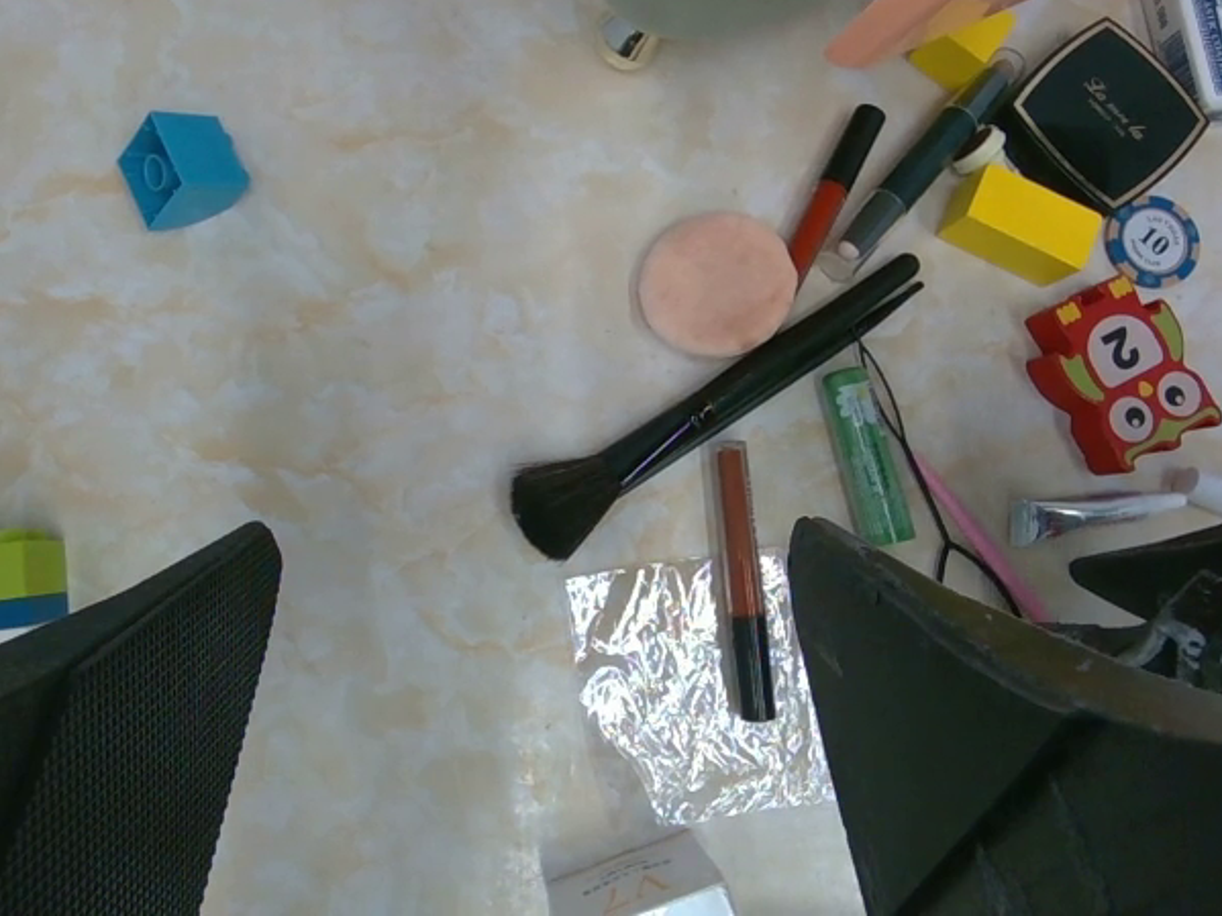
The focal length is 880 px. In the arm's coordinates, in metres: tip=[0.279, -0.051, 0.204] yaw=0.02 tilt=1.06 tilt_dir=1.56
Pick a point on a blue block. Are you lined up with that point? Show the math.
Blue block: at (184, 172)
Where the gripper would land if lowered vertically: (504, 570)
Gap right in the image ≈ -0.117 m
Gap up in the image ≈ 0.138 m
Image right, in the arm's axes = (cos(yaw), sin(yaw)) = (cos(0.02), sin(0.02)) = (1.000, 0.020)
Image up, in the arm's axes = (-sin(yaw), cos(yaw)) = (-0.020, 1.000)
Move = gap right * image right + gap up * image up = -0.117 * (1.000, 0.020) + 0.138 * (-0.020, 1.000) = (-0.120, 0.136) m
Goal = tip + move = (0.279, -0.051) + (-0.120, 0.136) = (0.159, 0.085) m
Length of the move = sqrt((-0.120)^2 + 0.136^2) = 0.181 m
Lined up (within 0.02 m)? 0.181 >= 0.02, so no
